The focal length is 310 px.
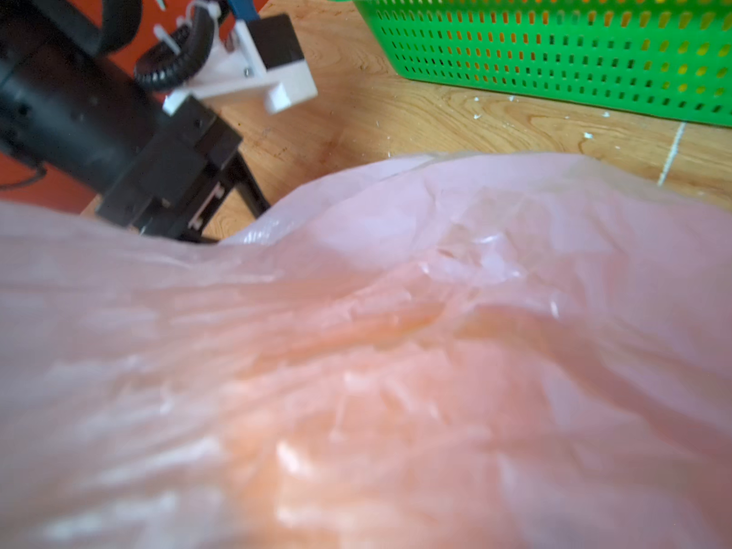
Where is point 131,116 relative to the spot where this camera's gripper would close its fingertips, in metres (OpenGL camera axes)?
(-0.118, 0.119, -0.058)

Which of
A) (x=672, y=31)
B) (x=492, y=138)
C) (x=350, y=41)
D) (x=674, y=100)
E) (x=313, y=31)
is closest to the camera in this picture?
(x=672, y=31)

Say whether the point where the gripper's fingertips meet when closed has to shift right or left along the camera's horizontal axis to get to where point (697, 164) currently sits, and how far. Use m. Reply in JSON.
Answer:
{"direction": "right", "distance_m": 0.182}

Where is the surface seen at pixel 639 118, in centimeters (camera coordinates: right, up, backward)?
(17.4, 9.3, -18.2)

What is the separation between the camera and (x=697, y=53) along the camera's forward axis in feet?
0.431

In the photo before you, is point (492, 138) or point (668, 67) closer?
point (668, 67)

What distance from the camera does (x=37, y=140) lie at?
144 millimetres

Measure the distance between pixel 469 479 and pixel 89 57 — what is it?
219 mm

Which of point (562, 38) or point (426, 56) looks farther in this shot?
point (426, 56)

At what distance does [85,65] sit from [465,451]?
0.699 ft

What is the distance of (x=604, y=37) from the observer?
5.80 inches

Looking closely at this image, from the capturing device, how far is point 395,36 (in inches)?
9.15

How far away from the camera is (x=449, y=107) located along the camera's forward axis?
0.822 ft

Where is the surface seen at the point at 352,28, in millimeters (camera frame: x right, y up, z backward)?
(-15, 270, -354)

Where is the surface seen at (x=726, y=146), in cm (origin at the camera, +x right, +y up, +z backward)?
(20.1, 6.7, -15.7)

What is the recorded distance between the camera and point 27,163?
0.501ft

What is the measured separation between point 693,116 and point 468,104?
5.48 inches

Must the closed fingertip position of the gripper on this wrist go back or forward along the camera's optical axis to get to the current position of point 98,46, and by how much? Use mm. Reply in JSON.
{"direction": "forward", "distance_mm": 47}

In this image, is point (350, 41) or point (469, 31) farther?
point (350, 41)

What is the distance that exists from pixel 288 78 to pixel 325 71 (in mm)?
180

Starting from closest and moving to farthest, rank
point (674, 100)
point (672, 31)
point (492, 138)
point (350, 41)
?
point (672, 31) < point (674, 100) < point (492, 138) < point (350, 41)

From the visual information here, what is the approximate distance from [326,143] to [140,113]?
0.542 ft

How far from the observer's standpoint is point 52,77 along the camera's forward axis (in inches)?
5.42

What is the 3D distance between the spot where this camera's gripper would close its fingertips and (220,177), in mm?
156

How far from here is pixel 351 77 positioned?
0.321 m

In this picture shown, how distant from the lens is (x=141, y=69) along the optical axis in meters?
0.161

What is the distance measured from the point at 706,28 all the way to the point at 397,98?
205 millimetres
